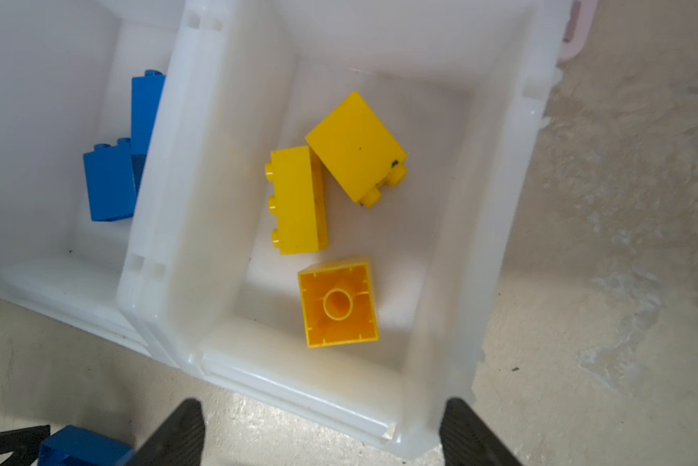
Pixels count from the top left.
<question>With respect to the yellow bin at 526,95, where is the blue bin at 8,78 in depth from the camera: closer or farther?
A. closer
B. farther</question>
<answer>B.</answer>
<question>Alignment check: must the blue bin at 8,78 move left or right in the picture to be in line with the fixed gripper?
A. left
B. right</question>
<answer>B.</answer>
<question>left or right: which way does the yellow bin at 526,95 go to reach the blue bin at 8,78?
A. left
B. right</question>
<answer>A.</answer>
